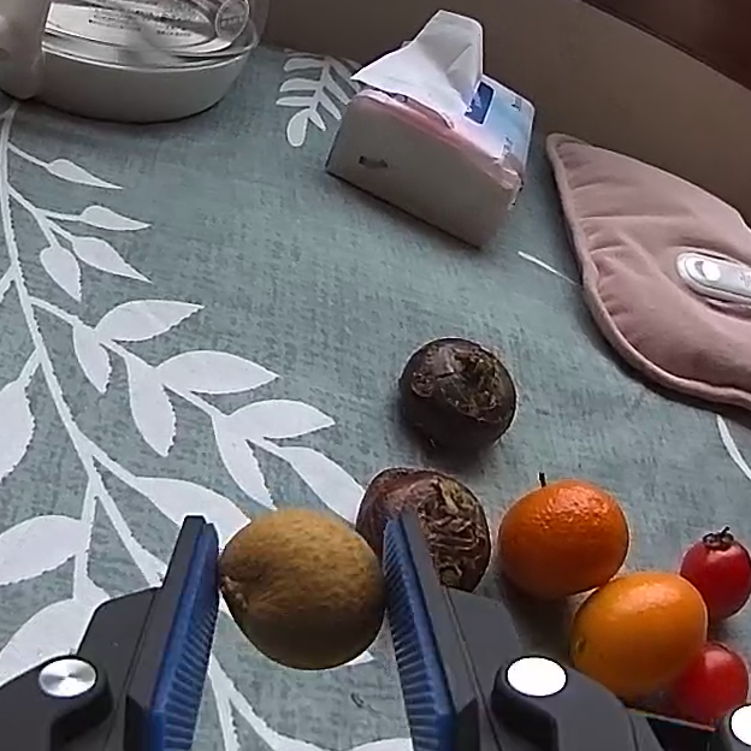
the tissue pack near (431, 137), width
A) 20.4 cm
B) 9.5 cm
B
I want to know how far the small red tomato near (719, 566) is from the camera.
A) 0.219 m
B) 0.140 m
A
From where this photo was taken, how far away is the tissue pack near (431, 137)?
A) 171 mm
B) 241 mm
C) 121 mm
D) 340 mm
D
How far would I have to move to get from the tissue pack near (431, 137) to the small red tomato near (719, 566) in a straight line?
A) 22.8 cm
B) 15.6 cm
A
